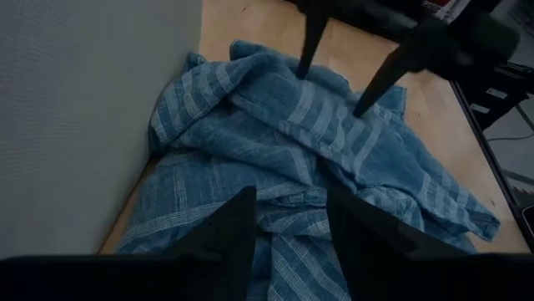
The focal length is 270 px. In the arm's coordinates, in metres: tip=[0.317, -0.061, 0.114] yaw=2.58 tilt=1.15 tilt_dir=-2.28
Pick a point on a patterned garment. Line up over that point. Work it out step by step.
Patterned garment: pixel (247, 122)
Going straight down, the gripper lands at: (237, 285)
Gap right in the picture ≈ -0.017 m, after correcting for the viewing angle (in raw pixels, the point is right of the landing spot)
Gap up in the picture ≈ 0.073 m
Picture right, in the arm's axes = (cos(yaw), sin(yaw)) = (cos(2.58), sin(2.58)) = (-0.846, 0.533)
Picture up, in the arm's axes = (-sin(yaw), cos(yaw)) = (-0.533, -0.846)
Move = gap right × picture right + gap up × picture up = -0.017 × (-0.846, 0.533) + 0.073 × (-0.533, -0.846) = (-0.025, -0.071) m
Target = tip + move = (0.317, -0.061) + (-0.025, -0.071) = (0.292, -0.132) m
Distance to move = √((-0.025)² + (-0.071)²) = 0.075 m
Already lined up (within 0.02 m)? 0.075 ≥ 0.02, so no
